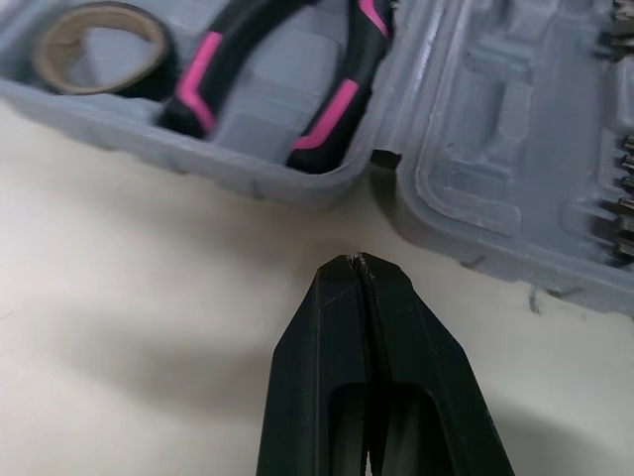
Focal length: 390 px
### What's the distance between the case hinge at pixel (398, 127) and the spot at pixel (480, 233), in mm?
The case hinge at pixel (398, 127) and the spot at pixel (480, 233) sit about 38 millimeters from each other.

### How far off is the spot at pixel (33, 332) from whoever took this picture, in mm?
The spot at pixel (33, 332) is at a depth of 99 millimeters.

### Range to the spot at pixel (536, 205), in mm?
The spot at pixel (536, 205) is at a depth of 115 millimeters.

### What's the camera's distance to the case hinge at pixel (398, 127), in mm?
The camera depth at the case hinge at pixel (398, 127) is 109 millimeters.

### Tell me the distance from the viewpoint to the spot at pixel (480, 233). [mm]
The camera's distance to the spot at pixel (480, 233) comes out to 93 millimeters.

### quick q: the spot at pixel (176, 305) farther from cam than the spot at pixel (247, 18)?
no

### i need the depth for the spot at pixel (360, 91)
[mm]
The spot at pixel (360, 91) sits 116 millimeters from the camera.

